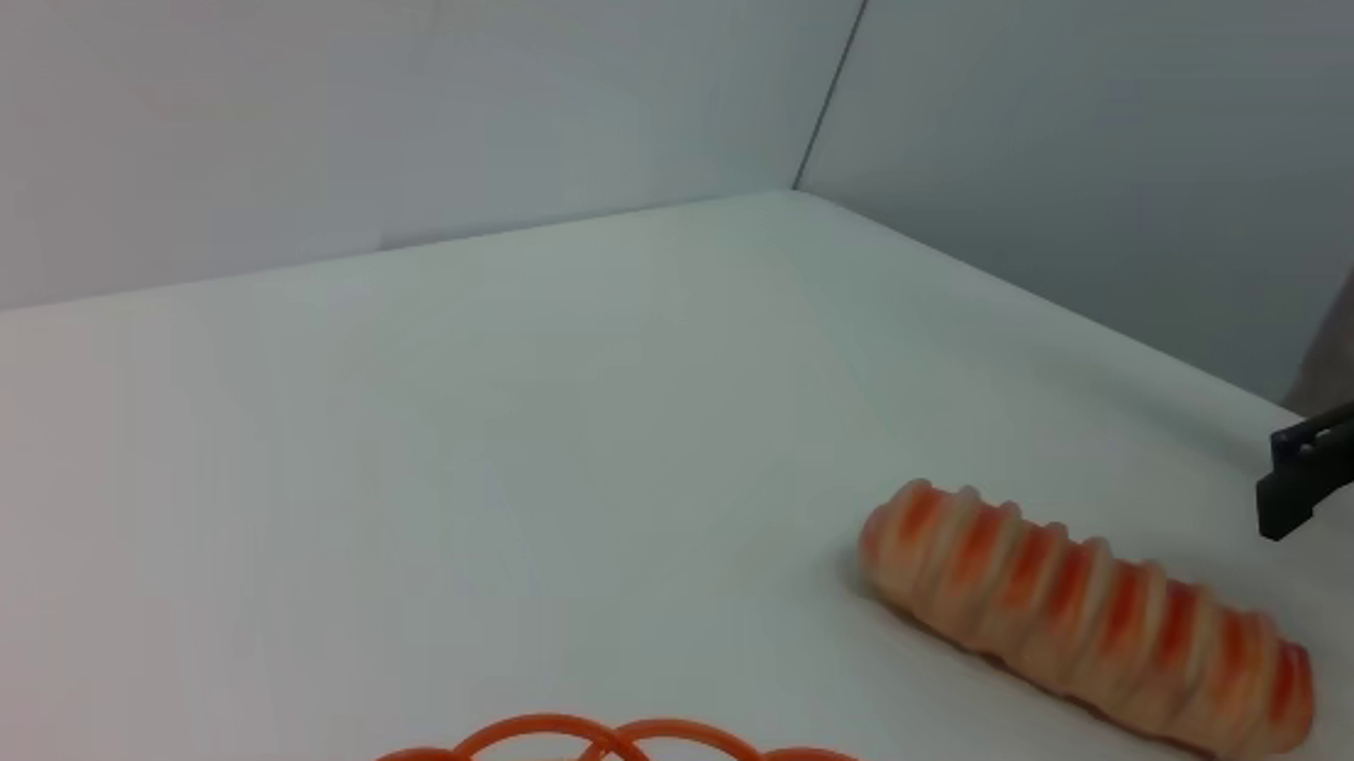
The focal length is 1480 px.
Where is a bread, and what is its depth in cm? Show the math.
Position in the image: (1140, 645)
Opposite edges: (1058, 690), (1118, 559)
Size in the image = √((1118 - 1058)² + (690 - 559)²) = 144 px
Physical size ≈ 4.5 cm
Distance from the camera = focal length × physical size / size in the image = 1480 × 4.5 / 144 = 46.2 cm
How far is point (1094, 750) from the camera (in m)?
0.431
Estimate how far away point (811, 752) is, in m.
0.357
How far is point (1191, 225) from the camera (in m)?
0.836
